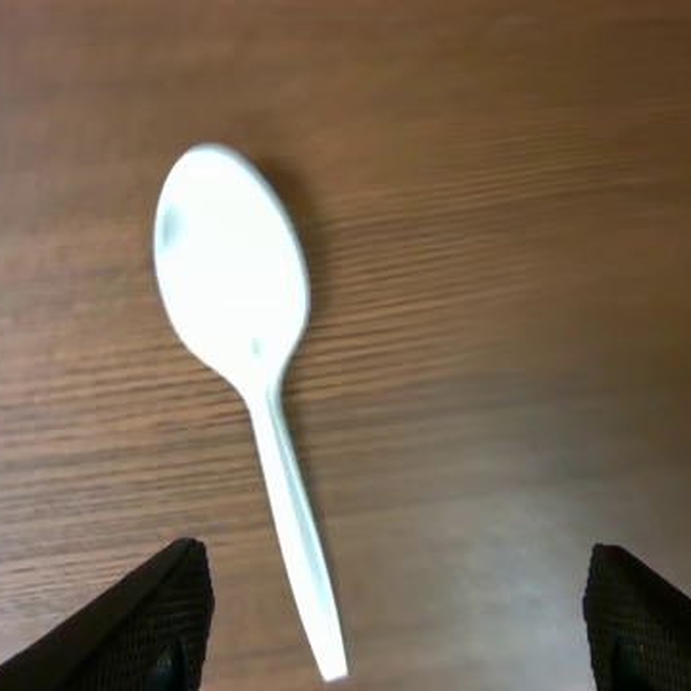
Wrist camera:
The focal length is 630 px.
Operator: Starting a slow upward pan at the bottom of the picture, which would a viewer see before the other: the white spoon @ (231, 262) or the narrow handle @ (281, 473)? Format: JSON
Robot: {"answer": "the narrow handle"}
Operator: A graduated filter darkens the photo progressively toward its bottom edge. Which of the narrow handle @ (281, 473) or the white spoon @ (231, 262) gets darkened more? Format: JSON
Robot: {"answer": "the narrow handle"}
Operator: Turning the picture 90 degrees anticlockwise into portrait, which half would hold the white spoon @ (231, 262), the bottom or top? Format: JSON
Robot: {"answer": "bottom"}
